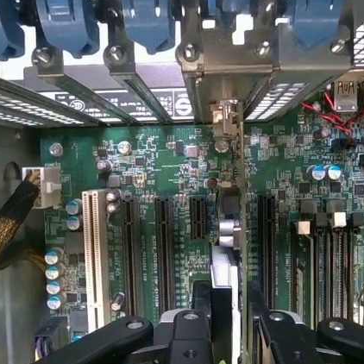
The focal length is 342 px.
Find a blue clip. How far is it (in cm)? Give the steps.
Location: (145, 16)
Edges: (123, 17), (171, 11)
Size in the image = sqrt((171 - 123)^2 + (17 - 11)^2) = 48 px
Physical size ≈ 1.1 cm
Distance = focal length * physical size / size in the image = 342 * 1.1 / 48 = 7.8 cm
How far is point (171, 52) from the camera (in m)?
0.095
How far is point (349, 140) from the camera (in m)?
0.184
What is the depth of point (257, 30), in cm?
9.3
